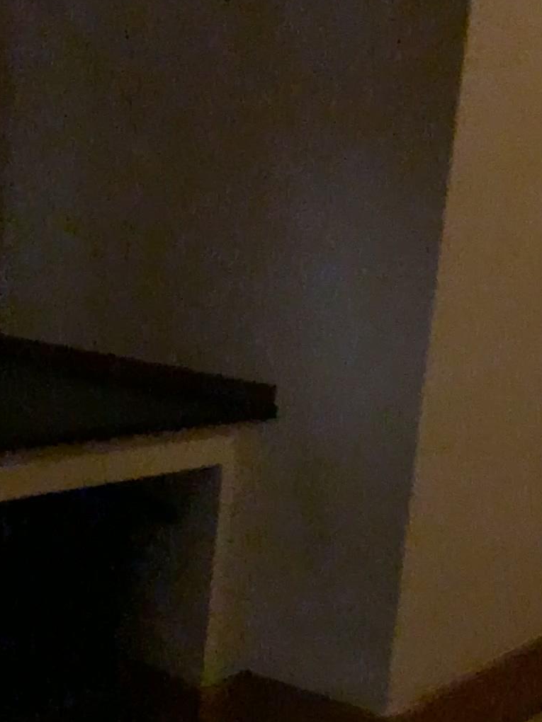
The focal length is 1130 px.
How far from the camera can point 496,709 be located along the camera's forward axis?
3049 millimetres

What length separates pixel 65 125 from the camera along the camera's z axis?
299 centimetres

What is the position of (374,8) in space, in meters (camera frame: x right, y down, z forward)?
(0.23, -0.78, 2.54)

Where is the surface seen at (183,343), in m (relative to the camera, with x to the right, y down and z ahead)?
(-0.22, -0.04, 2.86)

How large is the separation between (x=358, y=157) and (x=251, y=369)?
572mm

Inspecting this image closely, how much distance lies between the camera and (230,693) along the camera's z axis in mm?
2751

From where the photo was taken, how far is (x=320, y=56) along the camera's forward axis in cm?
261

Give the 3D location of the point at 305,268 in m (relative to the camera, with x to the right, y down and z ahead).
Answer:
(0.08, -0.22, 2.66)

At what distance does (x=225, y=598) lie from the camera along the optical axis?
273 centimetres

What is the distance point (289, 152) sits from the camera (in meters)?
2.67

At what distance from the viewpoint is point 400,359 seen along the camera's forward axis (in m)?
2.55

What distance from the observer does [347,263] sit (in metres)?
2.61

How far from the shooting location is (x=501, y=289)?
9.05ft
